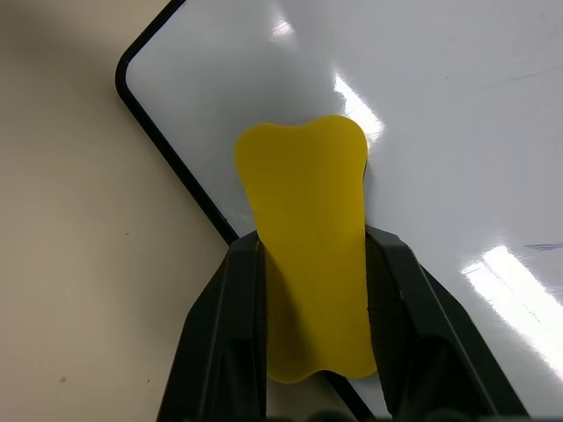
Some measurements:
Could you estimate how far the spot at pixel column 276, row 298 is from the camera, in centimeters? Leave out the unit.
8.9

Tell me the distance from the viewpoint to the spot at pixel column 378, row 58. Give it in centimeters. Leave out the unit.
10.6

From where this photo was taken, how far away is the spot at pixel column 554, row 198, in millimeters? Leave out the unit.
91

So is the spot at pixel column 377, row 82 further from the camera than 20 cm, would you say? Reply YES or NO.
NO

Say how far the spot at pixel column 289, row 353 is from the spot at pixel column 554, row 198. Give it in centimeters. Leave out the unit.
8.1

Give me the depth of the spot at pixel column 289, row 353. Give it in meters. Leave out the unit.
0.089

